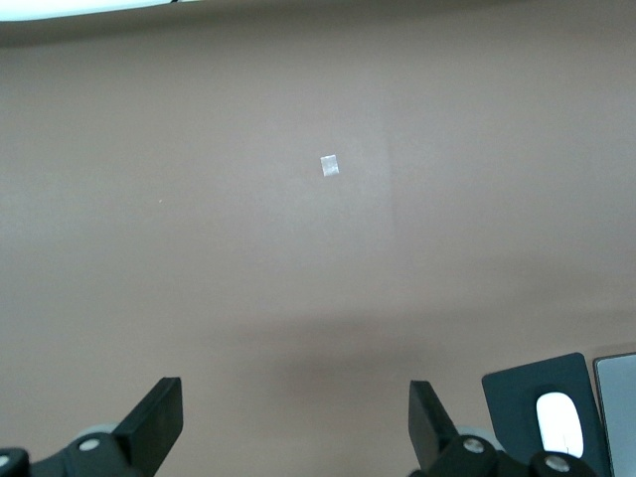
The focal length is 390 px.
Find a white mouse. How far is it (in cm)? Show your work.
Position in the image: (558, 424)
Edges: (540, 429), (579, 422)
Size in pixels = √((579 − 540)² + (429 − 422)²) = 40 px
Actual size ≈ 5.9 cm
Distance = focal length × actual size ÷ size in pixels = 390 × 5.9 ÷ 40 = 57.5 cm
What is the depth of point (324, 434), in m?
0.620
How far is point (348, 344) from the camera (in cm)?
61.3
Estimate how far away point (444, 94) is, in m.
0.592
